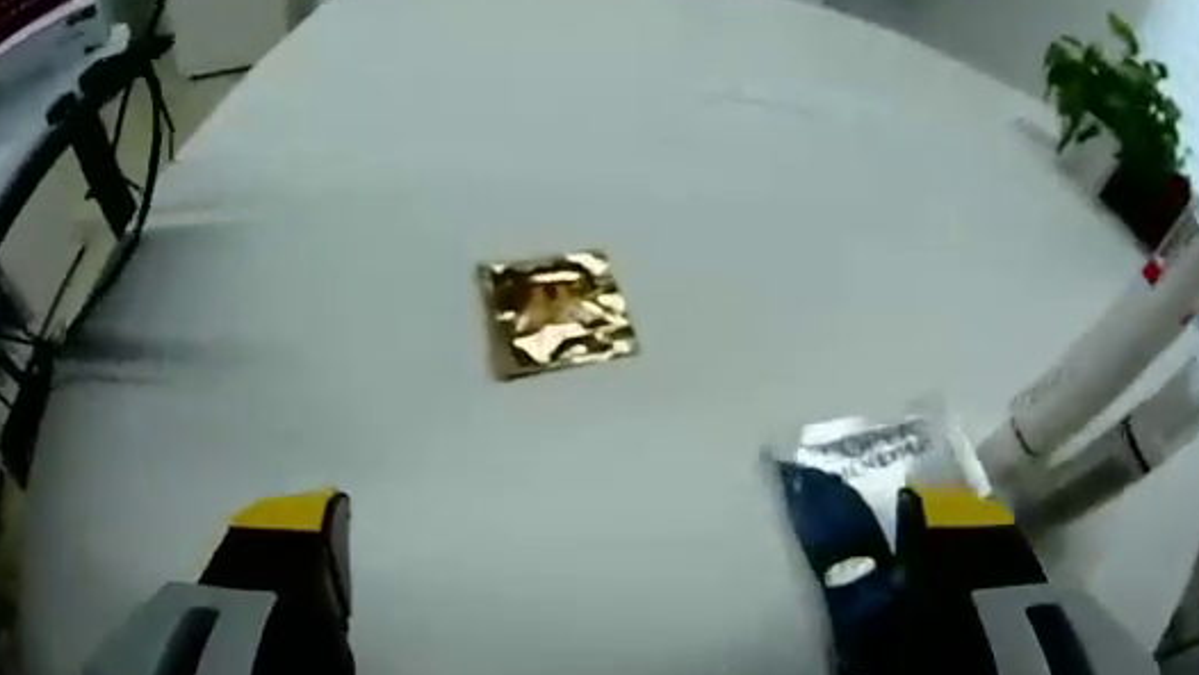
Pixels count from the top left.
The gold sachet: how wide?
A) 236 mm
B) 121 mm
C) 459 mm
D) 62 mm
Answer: D
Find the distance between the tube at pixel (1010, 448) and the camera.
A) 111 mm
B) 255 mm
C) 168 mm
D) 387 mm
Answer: C
